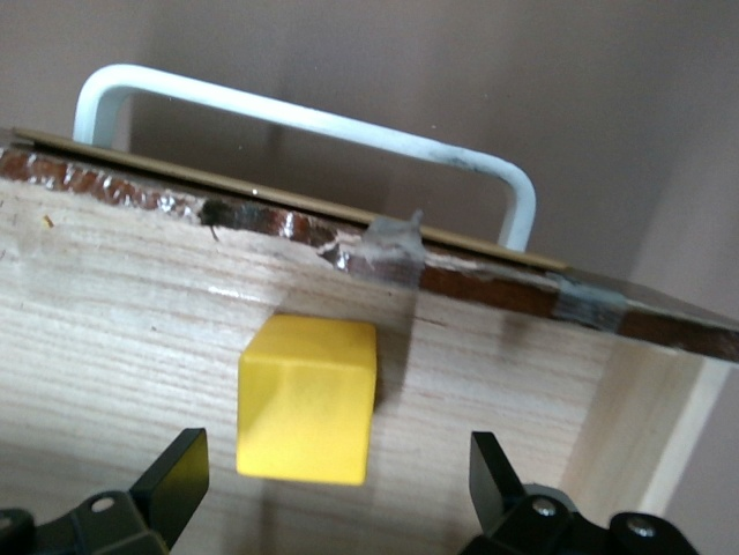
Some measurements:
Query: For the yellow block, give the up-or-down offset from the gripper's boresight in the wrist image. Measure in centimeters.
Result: 2.8 cm up
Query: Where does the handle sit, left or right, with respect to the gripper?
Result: left
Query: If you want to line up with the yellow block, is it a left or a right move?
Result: left
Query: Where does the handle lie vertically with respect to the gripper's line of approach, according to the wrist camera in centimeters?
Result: 12.8 cm up
